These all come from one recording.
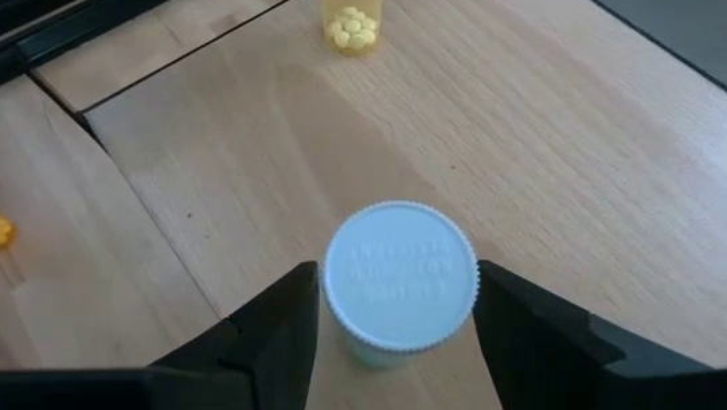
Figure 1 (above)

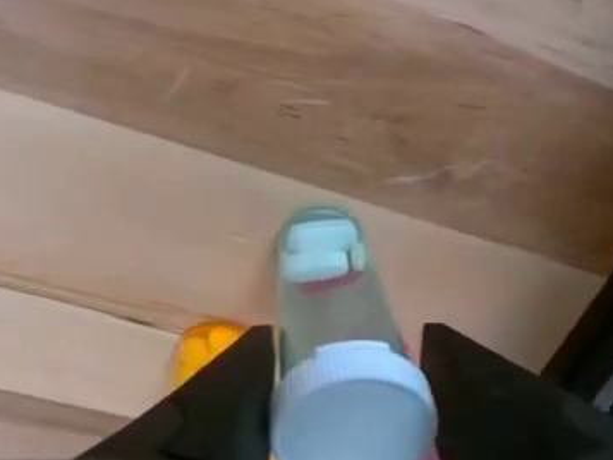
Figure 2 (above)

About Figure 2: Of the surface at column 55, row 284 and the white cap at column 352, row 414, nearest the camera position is the white cap at column 352, row 414.
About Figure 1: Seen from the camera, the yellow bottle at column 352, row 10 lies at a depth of 0.158 m.
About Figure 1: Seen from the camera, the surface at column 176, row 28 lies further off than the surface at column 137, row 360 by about 0.116 m.
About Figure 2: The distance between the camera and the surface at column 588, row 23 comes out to 0.120 m.
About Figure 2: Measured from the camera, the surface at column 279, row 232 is 0.140 m away.
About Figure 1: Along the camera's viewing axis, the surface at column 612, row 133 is 0.158 m out.
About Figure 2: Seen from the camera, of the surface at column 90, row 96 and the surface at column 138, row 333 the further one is the surface at column 138, row 333.
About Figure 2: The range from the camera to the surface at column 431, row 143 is 0.131 m.
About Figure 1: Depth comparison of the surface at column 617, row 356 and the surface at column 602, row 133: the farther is the surface at column 602, row 133.
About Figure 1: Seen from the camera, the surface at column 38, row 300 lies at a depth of 0.279 m.
